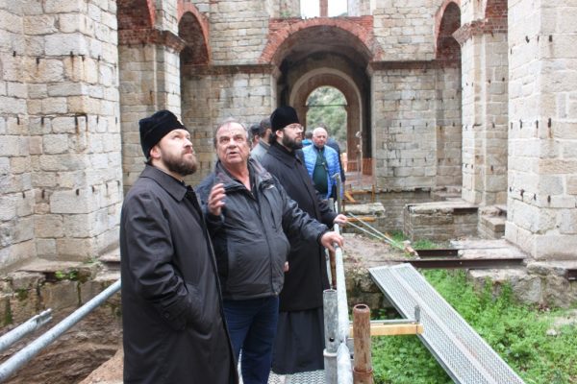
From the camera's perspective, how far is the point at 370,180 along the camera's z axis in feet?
58.1

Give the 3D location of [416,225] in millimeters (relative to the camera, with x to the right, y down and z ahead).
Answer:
(2640, 682, 11469)

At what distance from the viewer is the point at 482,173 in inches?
420

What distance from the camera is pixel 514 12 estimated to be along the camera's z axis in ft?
24.1

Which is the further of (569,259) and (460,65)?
(460,65)

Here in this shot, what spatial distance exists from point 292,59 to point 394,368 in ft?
56.8

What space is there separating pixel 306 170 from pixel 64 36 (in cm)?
411

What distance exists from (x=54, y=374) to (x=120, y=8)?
6.67 metres

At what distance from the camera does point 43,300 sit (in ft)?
22.0

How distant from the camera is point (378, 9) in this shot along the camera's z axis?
15.2 m

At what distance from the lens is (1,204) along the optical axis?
6430mm

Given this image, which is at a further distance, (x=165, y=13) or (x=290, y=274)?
(x=165, y=13)

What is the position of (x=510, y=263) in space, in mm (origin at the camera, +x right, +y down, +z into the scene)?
(2667, 862, 6711)

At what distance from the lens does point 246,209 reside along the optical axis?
3.36 metres

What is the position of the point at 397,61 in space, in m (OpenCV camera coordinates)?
(2.99, -3.57, 15.27)

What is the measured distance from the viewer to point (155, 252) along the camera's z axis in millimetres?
2523

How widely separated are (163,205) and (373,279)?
445cm

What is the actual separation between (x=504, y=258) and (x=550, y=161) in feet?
4.12

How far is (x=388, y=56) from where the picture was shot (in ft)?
50.2

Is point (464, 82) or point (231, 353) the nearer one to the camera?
point (231, 353)

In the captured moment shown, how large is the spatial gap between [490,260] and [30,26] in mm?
6359

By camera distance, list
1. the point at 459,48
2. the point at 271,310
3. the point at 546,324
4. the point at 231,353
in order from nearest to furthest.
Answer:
the point at 231,353
the point at 271,310
the point at 546,324
the point at 459,48

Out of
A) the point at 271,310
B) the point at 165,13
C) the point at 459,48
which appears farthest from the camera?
the point at 459,48
